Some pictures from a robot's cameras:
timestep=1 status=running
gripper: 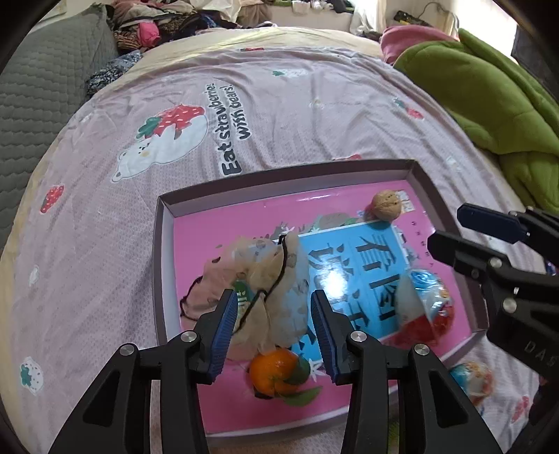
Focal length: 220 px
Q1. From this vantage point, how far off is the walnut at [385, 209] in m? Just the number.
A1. 0.189

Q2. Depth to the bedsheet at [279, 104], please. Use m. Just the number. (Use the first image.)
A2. 0.299

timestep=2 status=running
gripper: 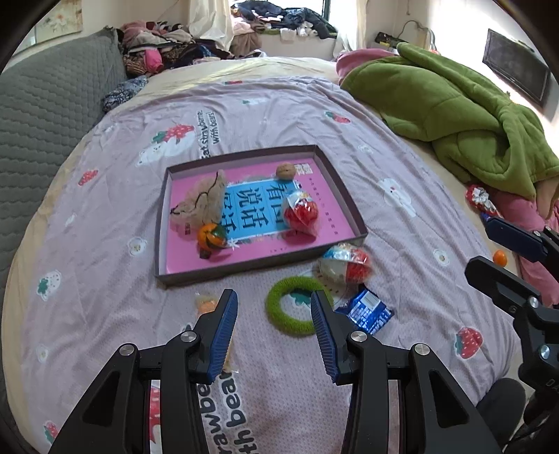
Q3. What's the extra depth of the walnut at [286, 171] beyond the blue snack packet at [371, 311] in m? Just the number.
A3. 0.131

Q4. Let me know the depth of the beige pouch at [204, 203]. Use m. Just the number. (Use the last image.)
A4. 0.291

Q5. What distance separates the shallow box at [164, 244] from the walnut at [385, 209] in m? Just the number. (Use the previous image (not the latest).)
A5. 0.212

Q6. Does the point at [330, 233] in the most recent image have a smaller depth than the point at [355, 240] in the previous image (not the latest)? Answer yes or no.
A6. no

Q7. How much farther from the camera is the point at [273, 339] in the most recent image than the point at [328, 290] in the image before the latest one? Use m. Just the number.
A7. 0.051

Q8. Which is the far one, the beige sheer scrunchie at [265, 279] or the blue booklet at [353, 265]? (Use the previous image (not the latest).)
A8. blue booklet

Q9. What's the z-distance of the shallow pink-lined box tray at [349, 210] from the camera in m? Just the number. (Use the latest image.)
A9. 0.329

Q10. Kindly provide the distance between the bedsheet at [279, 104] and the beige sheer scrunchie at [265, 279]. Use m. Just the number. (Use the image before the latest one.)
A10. 0.293

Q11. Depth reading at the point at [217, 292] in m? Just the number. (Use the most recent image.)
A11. 0.263

